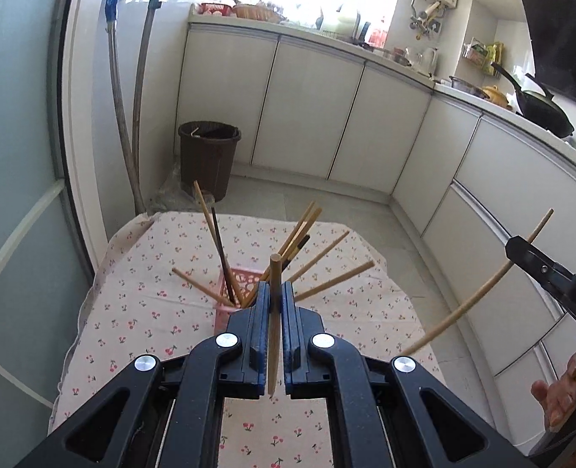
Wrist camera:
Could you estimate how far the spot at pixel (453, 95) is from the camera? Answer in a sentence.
I'd estimate 88.0 centimetres.

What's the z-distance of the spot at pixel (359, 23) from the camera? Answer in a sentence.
I'd estimate 112.5 centimetres.

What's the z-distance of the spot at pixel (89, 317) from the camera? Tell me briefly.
Approximately 30.6 centimetres.

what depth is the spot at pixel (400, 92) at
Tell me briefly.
Somewhere near 104.9 centimetres.

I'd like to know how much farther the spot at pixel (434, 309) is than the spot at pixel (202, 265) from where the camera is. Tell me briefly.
Around 43.4 centimetres deeper.

